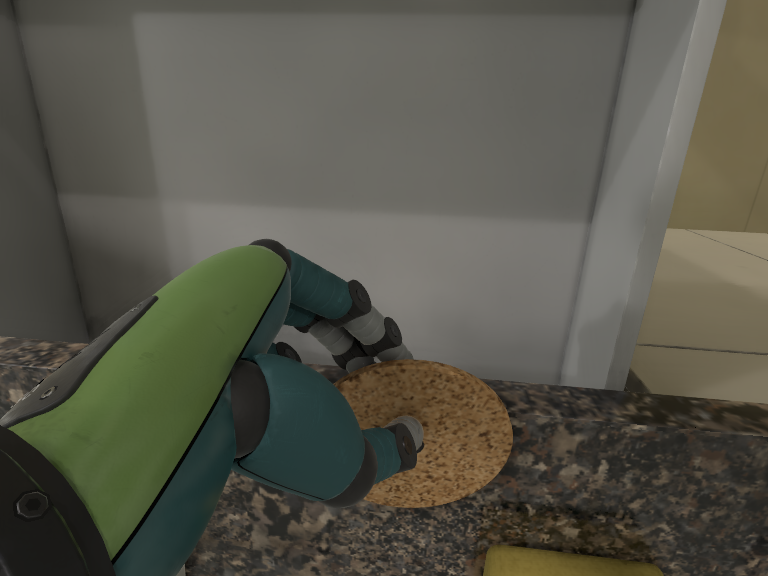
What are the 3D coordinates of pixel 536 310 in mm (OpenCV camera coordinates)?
(123, 18, 340)

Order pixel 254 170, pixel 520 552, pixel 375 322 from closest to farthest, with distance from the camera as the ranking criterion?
pixel 375 322 → pixel 520 552 → pixel 254 170

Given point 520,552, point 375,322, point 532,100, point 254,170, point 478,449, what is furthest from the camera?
point 254,170

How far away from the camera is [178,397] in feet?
0.26

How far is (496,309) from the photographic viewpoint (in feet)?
1.13

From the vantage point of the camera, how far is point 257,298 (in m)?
0.11

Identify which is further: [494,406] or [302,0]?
[302,0]

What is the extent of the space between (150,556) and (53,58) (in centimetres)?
39.2

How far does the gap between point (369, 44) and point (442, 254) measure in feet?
0.52

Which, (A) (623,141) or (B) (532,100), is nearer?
(A) (623,141)

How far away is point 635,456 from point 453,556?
0.388 feet

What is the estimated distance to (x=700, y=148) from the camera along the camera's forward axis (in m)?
0.97

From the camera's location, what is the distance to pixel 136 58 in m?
0.31

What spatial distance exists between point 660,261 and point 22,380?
29.34 inches

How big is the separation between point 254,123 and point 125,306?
0.682 feet

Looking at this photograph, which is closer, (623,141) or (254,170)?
(623,141)

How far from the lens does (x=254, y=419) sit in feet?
0.30

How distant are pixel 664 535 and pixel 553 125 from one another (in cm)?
25.6

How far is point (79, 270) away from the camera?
14.81 inches

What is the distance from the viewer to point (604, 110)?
287 millimetres

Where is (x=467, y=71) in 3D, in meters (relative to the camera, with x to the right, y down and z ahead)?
(0.057, -0.148, 0.288)

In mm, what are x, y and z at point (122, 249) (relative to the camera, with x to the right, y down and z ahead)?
(-226, -33, 364)

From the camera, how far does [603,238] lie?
0.29 m
